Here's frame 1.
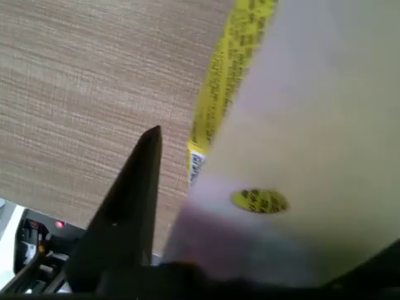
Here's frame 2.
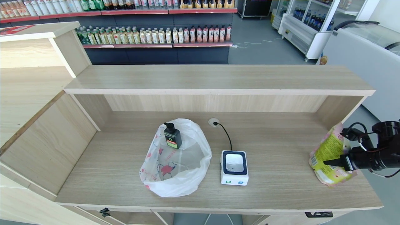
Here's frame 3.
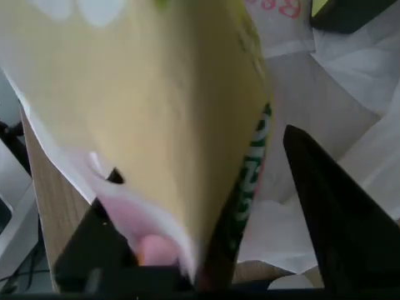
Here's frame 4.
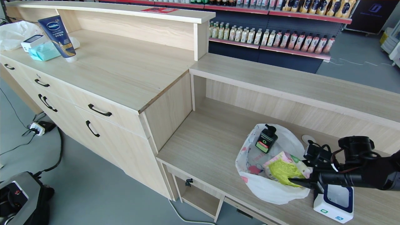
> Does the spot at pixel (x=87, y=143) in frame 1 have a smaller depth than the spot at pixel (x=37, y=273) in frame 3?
yes
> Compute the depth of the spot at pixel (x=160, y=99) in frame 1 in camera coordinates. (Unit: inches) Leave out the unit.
7.9
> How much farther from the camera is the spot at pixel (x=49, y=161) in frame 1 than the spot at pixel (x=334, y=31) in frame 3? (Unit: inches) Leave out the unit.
1.3
